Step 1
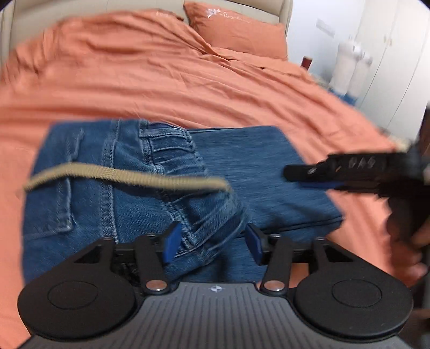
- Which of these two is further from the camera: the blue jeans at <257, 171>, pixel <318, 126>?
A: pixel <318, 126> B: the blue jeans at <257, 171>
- A
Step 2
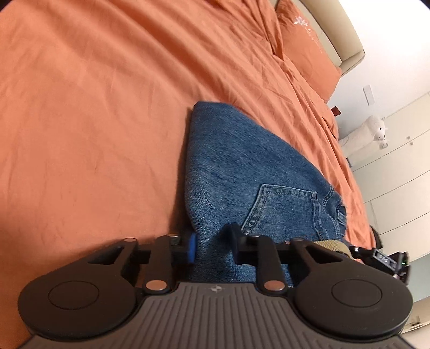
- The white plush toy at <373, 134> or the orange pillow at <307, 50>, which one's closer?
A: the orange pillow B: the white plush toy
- A
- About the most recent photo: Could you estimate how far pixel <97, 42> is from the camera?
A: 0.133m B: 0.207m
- A
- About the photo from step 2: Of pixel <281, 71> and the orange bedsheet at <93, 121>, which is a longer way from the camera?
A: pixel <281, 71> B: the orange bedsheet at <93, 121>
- A
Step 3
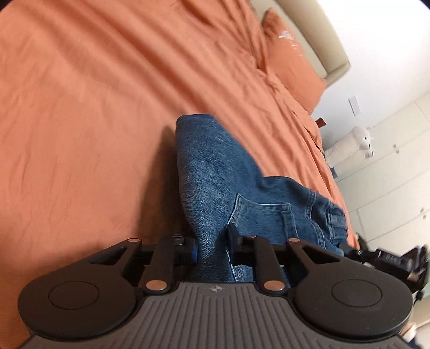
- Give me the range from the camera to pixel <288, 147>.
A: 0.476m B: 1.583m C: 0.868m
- A
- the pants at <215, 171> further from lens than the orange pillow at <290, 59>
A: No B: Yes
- A
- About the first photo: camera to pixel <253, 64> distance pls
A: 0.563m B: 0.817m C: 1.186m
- B
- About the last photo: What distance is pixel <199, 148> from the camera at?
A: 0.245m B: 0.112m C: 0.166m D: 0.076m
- C
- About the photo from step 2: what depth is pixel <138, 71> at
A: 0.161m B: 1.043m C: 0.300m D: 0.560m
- A
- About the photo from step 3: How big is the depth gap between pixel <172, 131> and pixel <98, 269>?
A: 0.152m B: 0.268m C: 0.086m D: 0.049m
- A
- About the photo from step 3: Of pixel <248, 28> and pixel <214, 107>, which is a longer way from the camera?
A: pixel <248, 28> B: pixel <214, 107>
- A
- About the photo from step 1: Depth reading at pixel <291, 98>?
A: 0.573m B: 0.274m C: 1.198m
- A
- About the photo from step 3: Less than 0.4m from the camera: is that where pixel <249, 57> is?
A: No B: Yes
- A
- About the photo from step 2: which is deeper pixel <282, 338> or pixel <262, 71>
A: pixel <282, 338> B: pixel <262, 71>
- B
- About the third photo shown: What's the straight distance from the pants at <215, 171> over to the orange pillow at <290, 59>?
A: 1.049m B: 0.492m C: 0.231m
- A
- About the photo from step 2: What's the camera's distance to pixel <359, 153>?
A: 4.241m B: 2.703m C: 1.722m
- C
